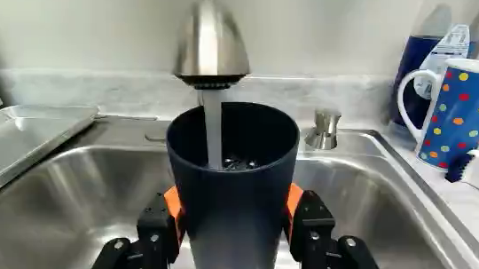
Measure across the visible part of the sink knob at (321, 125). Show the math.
Real size ≈ 6.6 cm
Opposite edges: (319, 149), (324, 108)
Apparent size = √((324 − 319)² + (149 − 108)²) = 41 px
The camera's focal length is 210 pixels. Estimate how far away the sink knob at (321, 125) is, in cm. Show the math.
Depth = focal length × real size ÷ apparent size = 210 × 6.6 ÷ 41 = 33.8 cm
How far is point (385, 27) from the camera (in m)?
0.36
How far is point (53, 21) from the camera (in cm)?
41.1
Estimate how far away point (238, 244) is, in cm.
10.8
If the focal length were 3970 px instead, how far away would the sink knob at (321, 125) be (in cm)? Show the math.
Depth = focal length × real size ÷ apparent size = 3970 × 6.6 ÷ 41 = 639.1 cm
